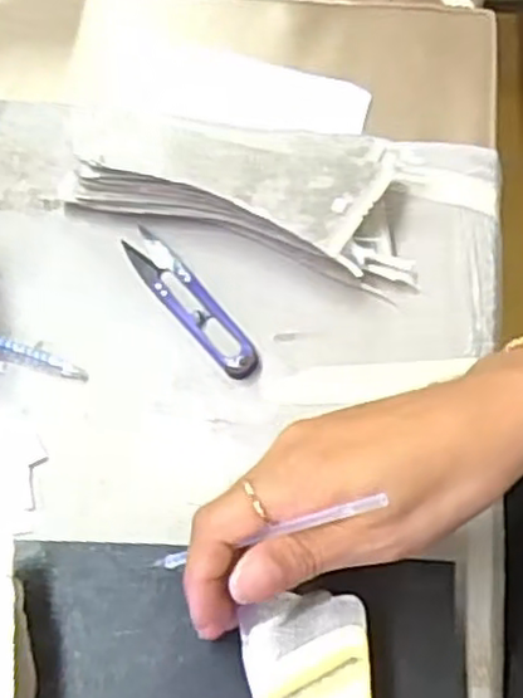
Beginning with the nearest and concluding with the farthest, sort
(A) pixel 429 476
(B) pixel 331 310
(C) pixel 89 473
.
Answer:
(A) pixel 429 476 < (C) pixel 89 473 < (B) pixel 331 310

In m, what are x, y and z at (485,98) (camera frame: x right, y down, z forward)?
(0.133, -0.147, 0.532)

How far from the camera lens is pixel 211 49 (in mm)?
530

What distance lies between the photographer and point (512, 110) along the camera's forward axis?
1.462 meters

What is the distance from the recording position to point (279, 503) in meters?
0.294

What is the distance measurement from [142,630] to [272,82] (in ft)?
1.078

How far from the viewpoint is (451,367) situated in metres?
0.432

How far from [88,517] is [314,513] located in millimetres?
150

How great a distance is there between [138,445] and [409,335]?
14.9 centimetres

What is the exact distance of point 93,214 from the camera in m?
0.461

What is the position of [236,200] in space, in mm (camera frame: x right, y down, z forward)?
(-12, -72, 430)

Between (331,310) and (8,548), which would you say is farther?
(331,310)

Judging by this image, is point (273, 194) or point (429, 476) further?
point (273, 194)

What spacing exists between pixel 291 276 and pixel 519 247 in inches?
41.38

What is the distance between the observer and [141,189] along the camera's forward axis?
1.463ft

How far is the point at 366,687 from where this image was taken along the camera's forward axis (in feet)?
1.015

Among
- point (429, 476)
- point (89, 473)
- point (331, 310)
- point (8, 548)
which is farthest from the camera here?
point (331, 310)

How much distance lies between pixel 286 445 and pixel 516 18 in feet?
4.349

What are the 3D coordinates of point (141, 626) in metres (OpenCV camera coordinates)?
(-0.051, 0.118, 0.350)

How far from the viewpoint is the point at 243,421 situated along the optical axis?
0.419 meters

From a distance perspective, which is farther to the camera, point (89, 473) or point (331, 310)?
point (331, 310)

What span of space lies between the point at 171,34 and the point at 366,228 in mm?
191

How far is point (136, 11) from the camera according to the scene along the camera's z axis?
1.788ft
